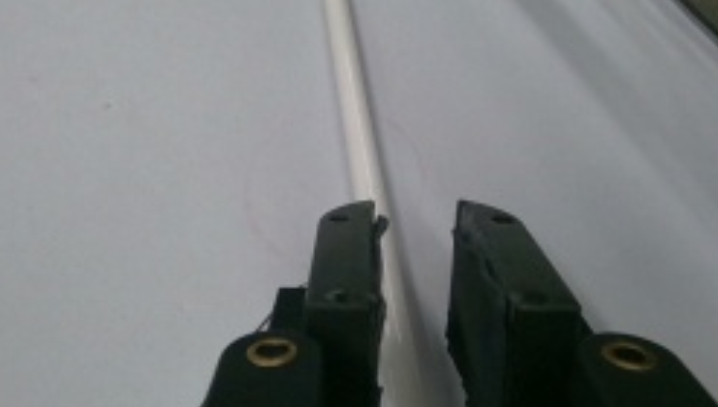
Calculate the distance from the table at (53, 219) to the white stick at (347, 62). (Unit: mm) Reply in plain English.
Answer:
The actual distance between the table at (53, 219) and the white stick at (347, 62) is close to 76 mm.
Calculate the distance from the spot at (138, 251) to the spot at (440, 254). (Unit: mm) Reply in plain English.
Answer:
The actual distance between the spot at (138, 251) and the spot at (440, 254) is close to 64 mm.
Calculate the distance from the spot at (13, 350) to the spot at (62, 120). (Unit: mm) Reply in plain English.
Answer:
The actual distance between the spot at (13, 350) and the spot at (62, 120) is close to 55 mm.
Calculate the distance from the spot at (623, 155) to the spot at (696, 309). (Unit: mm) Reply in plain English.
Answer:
The actual distance between the spot at (623, 155) and the spot at (696, 309) is close to 35 mm.
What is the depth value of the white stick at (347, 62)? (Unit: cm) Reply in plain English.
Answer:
The depth of the white stick at (347, 62) is 15.0 cm.
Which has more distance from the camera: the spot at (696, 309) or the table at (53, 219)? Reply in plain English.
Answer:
Ranking the table at (53, 219) and the spot at (696, 309) by depth, the farther comes out as the table at (53, 219).
